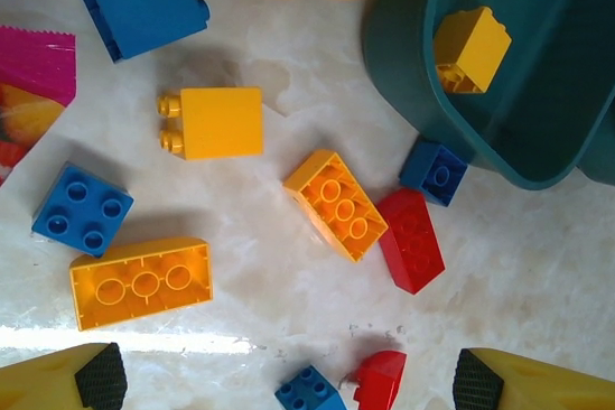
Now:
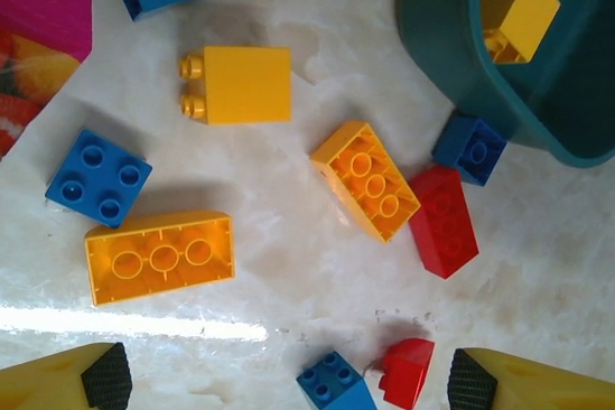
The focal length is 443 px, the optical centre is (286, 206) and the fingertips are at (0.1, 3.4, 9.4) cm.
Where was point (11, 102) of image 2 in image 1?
[0, 146]
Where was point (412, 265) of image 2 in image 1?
[383, 282]
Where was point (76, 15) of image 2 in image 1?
[61, 65]
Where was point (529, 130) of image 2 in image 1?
[483, 157]
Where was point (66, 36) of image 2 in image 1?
[52, 84]
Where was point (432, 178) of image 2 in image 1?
[399, 200]
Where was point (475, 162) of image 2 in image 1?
[439, 185]
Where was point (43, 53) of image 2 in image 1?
[30, 100]
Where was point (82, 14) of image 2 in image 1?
[66, 64]
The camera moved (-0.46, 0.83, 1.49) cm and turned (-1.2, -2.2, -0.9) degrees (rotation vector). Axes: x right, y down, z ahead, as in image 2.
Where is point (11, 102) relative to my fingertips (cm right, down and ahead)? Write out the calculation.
Same point in image 1: (0, 146)
Lens distortion: small
Without the rotation = (0, 146) rotated by (1.2, 2.2, 0.9) degrees = (24, 134)
Parallax in y = 134 - 102 = 32 px
Pixels from centre = 134 - 206 = -72 px
Depth = (focal length * move down - pixels from centre * move ahead) / parallax = (443 * 0.83 - (-72) * 1.49) / 32 = (367.69 - (-107.28)) / 32 = 474.97 / 32 = 14.8 cm
Right of the camera = (x - centre x) * depth / focal length = (11 - 286) * 14.8 / 443 = -9.2 cm
Down from the camera = (y - centre y) * depth / focal length = (102 - 206) * 14.8 / 443 = -3.5 cm
From the fingertips = (right, down, depth) - fingertips = (-9.2, -3.5, 14.8) - (0.1, 3.4, 9.4) = (-9.3, -6.9, 5.4) cm
Is that point where the fingertips would close? no
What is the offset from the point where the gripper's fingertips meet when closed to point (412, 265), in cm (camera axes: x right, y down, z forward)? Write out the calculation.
Same point in image 1: (383, 282)
Lens distortion: small
Without the rotation = (383, 282) rotated by (1.2, 2.2, 0.9) degrees = (399, 275)
Parallax in x = 399 - 412 = -13 px
Pixels from centre = 399 - 286 = 113 px
Depth = (focal length * move right - pixels from centre * move ahead) / parallax = (443 * (-0.46) - 113 * 1.49) / (-13) = (-203.78 - 168.37) / (-13) = -372.15 / (-13) = 28.6 cm
Right of the camera = (x - centre x) * depth / focal length = (412 - 286) * 28.6 / 443 = 8.1 cm
Down from the camera = (y - centre y) * depth / focal length = (265 - 206) * 28.6 / 443 = 3.8 cm
From the fingertips = (right, down, depth) - fingertips = (8.1, 3.8, 28.6) - (0.1, 3.4, 9.4) = (8.0, 0.4, 19.2) cm
Is that point where the fingertips would close? no
